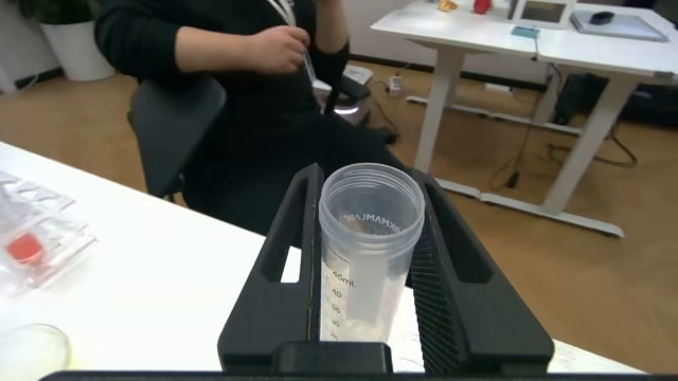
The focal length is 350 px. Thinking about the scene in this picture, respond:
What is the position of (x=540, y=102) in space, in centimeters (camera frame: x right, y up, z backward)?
(131.5, 59.2, -219.3)

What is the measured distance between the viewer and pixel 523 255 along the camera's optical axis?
1384mm

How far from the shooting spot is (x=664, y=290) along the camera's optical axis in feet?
4.15

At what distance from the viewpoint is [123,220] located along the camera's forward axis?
0.47 m

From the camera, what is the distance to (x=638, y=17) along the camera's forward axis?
1561 millimetres

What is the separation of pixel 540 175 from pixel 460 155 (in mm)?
425

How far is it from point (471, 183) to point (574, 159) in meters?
0.48

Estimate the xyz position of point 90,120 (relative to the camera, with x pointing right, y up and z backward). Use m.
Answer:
(-1.559, 0.470, -2.161)

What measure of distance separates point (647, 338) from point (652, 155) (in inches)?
55.04

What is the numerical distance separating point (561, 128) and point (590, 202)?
0.74 metres

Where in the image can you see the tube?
(360, 286)

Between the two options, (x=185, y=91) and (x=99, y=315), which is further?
(x=185, y=91)

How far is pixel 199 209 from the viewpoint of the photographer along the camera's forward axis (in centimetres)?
75.4

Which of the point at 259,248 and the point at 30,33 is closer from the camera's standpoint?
the point at 259,248

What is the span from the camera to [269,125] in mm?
759

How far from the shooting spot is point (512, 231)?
148.9 centimetres

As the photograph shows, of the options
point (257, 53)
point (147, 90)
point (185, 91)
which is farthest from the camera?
point (147, 90)

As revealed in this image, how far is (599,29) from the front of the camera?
135.4cm
